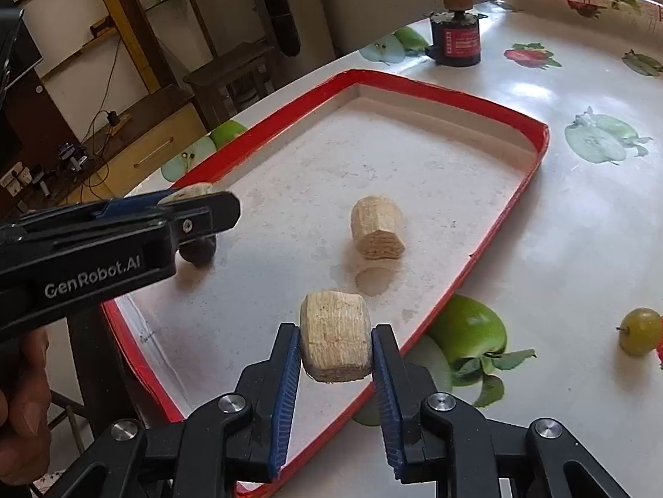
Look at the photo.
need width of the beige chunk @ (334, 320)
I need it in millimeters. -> Maybe 23 millimeters.
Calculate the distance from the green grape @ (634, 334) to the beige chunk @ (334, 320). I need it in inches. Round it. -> 6 inches
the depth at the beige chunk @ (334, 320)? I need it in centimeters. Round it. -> 12 centimeters.
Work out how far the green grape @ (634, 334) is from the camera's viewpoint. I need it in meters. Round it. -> It's about 0.13 meters away.
